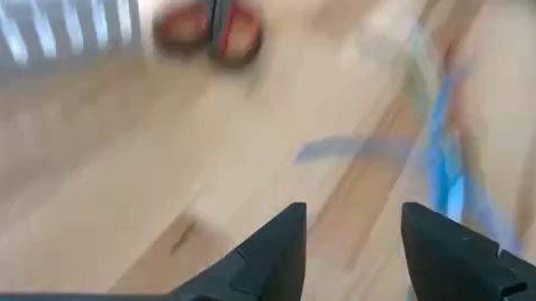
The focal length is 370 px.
Prompt: State the gripper-frame displacement from the fingertips to the white slotted duct near x=43, y=5. A rough figure will do.
Response: 15cm to the left, 6cm up, 11cm forward

Prompt: Is the gripper lined up with the scissors near x=208, y=26 to within 5cm?
Response: no

